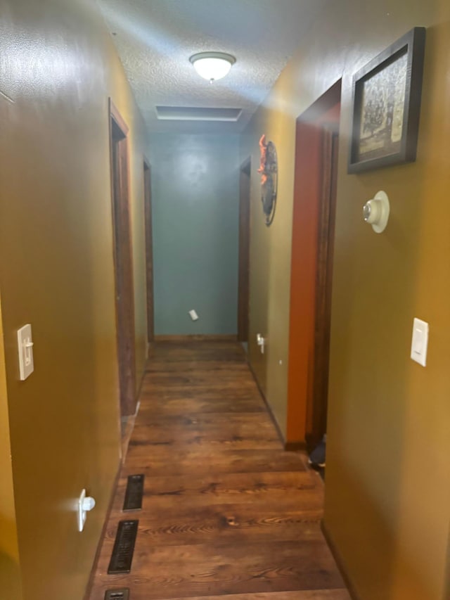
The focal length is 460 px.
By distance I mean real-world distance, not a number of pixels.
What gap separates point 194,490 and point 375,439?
4.25 ft

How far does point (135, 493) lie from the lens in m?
2.46

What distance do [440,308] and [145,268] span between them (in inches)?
147

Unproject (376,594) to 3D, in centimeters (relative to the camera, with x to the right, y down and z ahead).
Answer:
(52, 101, 156)

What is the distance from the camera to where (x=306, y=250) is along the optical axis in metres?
2.72

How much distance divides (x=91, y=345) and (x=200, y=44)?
5.57 ft

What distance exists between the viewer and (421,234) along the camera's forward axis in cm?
124

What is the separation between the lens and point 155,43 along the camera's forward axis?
241 cm

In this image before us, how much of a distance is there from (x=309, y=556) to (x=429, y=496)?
1036 mm

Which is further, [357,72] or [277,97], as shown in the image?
[277,97]

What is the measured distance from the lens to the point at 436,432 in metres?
1.18

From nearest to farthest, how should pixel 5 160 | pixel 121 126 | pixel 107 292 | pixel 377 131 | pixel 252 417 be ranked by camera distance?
pixel 5 160, pixel 377 131, pixel 107 292, pixel 121 126, pixel 252 417

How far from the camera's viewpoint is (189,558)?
201cm

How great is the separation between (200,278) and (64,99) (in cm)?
390

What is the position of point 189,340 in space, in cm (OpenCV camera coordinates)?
(-42, 48, 536)

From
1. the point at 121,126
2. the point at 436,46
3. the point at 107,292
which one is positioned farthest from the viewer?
the point at 121,126

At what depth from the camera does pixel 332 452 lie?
6.66 ft

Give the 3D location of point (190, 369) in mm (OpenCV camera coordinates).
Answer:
(-329, 672, 4402)

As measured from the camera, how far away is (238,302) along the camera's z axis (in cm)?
531

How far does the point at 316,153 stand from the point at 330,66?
0.70 metres

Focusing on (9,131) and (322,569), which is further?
(322,569)

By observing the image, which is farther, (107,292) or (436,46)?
(107,292)

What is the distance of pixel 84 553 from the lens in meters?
1.74
